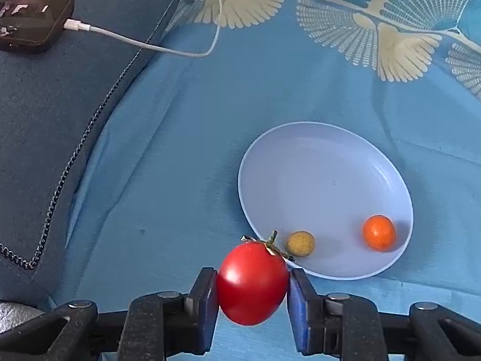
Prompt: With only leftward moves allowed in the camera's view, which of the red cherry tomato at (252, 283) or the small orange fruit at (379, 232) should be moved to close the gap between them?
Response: the small orange fruit

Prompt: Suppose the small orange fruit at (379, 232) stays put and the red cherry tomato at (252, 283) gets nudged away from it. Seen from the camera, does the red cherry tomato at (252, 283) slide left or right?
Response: left

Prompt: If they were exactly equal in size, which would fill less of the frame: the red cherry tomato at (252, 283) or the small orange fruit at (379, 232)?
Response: the small orange fruit

